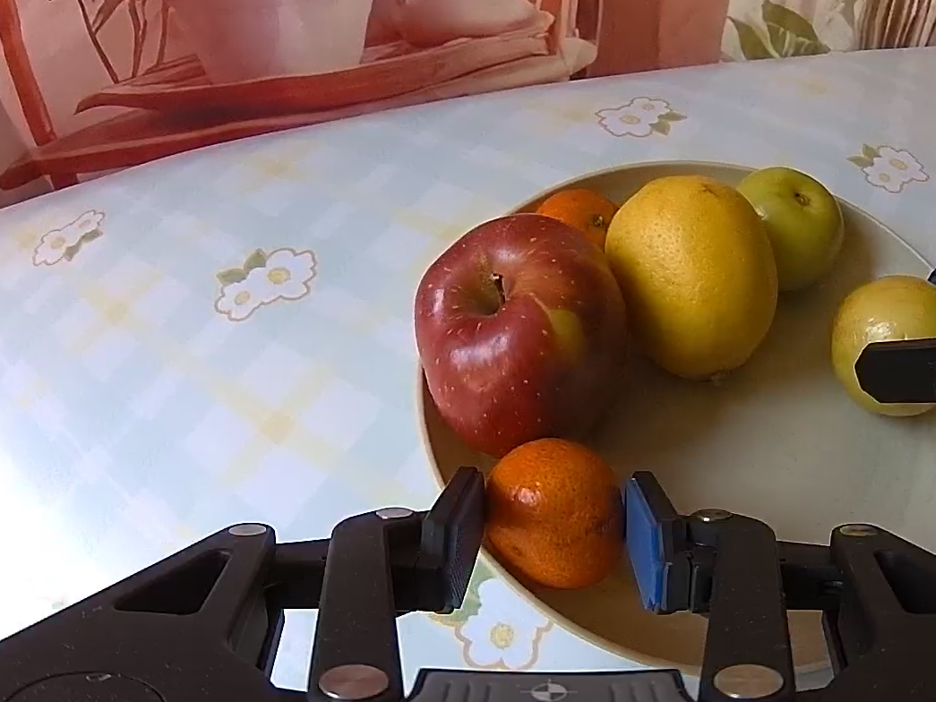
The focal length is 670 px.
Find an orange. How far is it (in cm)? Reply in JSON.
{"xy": [555, 502], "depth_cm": 14.7}
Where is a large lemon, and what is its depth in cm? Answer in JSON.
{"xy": [690, 252], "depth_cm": 19.5}
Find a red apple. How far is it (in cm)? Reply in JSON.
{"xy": [520, 329], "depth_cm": 16.7}
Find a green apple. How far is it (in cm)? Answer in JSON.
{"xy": [799, 215], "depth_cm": 22.3}
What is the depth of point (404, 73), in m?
0.426
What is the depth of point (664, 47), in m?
0.489
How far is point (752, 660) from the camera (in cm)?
6.2
